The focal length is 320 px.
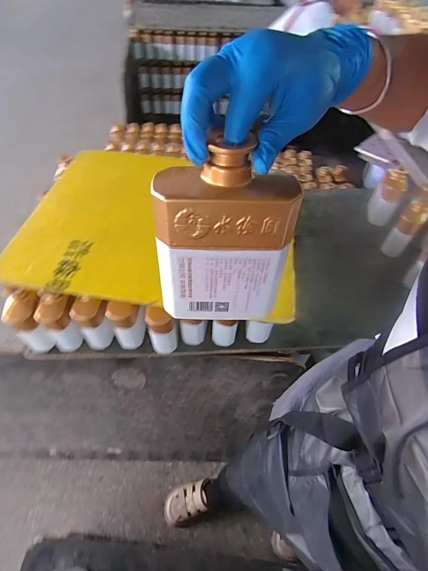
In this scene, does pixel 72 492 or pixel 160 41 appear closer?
pixel 72 492

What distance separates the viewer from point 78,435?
3.398 feet

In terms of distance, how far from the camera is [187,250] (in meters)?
0.256

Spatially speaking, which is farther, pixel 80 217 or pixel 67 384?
pixel 67 384

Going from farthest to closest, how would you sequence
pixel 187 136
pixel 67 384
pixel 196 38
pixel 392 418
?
pixel 196 38 → pixel 67 384 → pixel 392 418 → pixel 187 136

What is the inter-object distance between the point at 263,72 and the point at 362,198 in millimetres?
1087

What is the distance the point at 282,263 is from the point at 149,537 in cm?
115.6

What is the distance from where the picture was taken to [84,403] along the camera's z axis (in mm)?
907

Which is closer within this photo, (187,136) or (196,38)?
(187,136)

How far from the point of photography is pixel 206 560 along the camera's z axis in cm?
83.2

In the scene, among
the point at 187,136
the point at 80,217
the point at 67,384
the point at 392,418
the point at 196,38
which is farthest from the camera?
the point at 196,38

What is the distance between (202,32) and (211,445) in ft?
7.974

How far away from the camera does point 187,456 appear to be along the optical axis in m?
1.153

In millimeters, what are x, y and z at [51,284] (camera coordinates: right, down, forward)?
(-318, -1, 624)

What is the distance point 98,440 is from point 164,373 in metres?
0.469

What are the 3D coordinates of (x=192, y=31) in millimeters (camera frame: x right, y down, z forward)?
(-140, -1652, 2074)

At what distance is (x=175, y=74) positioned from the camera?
89.99 inches

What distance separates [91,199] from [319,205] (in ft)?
2.440

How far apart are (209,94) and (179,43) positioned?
97.55 inches

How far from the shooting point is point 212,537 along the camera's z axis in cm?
104.1

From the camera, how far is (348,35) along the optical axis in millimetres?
235

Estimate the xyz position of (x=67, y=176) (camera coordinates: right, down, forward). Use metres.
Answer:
(-0.367, -0.273, 0.800)

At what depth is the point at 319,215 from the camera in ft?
3.514
